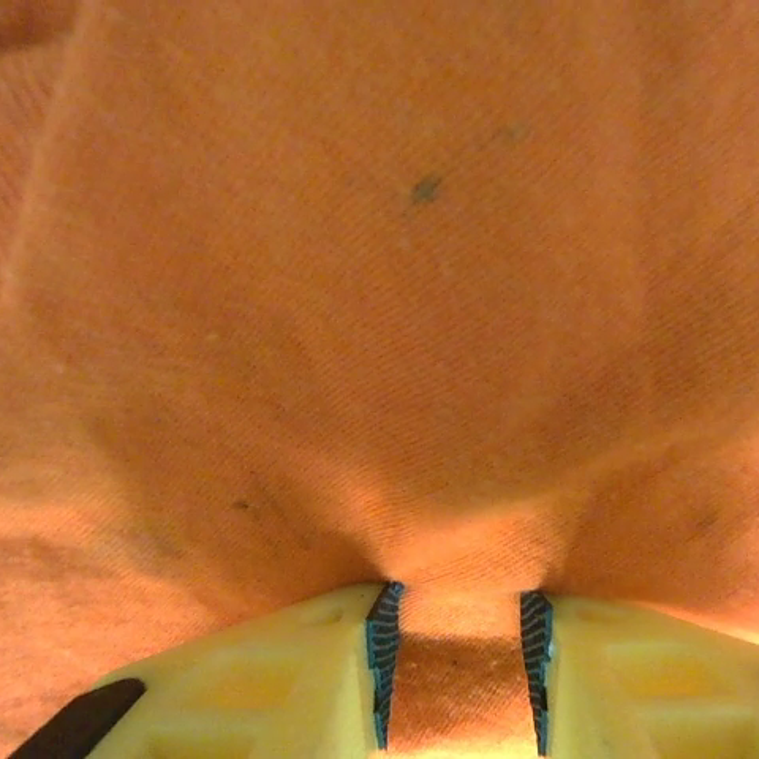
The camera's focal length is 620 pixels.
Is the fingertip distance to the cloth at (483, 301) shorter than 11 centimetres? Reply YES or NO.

YES

